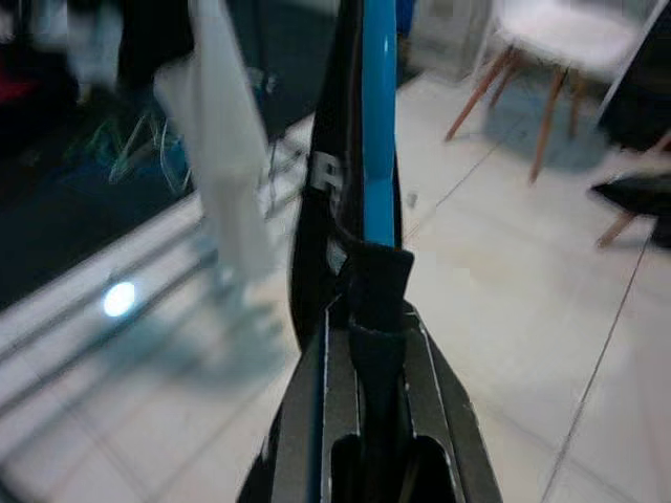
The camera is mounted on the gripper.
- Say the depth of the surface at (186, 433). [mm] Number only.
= 889
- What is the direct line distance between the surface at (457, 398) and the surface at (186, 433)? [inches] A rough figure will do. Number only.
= 38
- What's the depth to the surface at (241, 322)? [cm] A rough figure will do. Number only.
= 106
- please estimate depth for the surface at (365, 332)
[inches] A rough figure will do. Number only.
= 3
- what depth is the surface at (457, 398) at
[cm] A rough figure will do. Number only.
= 7
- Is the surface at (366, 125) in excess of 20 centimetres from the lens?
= No
